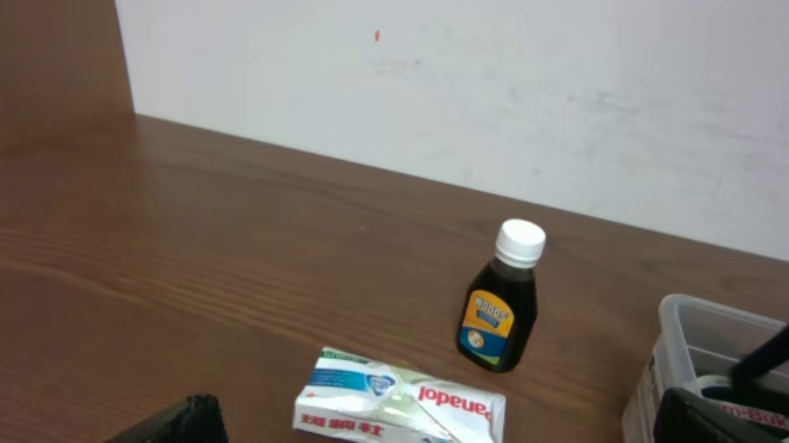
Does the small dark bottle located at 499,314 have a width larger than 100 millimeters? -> Nope
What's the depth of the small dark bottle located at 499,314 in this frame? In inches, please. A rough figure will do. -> Measured from the camera, the small dark bottle located at 499,314 is 12 inches away.
